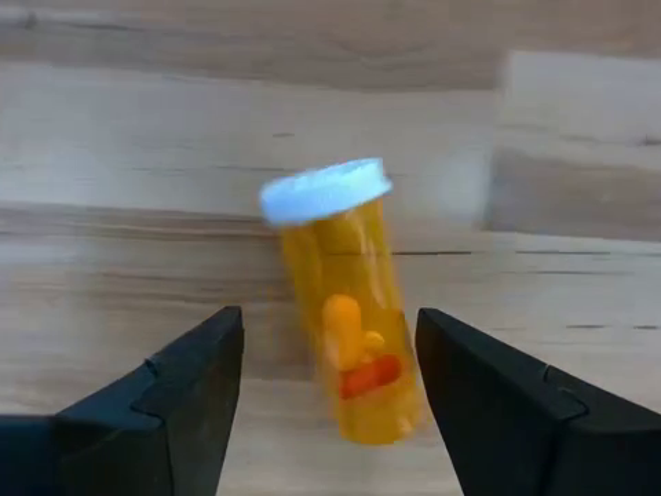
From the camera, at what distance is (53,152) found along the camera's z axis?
10.6 centimetres

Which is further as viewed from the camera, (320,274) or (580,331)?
(580,331)

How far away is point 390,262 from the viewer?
108 millimetres

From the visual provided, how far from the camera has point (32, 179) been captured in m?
0.107

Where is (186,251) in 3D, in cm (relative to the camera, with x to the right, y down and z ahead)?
(-3.8, 0.1, 11.4)

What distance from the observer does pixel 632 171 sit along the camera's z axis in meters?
0.121

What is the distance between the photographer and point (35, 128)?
10.5 cm

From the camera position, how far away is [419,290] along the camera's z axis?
122mm

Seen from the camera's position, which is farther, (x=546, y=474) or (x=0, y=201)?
(x=0, y=201)

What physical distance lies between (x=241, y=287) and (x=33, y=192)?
5.8cm

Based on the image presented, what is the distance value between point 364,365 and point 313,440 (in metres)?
0.040

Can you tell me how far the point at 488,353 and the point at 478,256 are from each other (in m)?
0.044

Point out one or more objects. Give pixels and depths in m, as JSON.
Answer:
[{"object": "orange bottle", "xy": [344, 303], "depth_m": 0.102}]

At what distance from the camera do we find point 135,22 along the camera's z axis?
102 millimetres

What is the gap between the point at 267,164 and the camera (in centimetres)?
11.2

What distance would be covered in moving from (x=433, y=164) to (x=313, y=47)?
4.1cm

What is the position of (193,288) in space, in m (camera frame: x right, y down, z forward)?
(-0.037, 0.011, 0.116)

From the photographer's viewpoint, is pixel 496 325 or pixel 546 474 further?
pixel 496 325
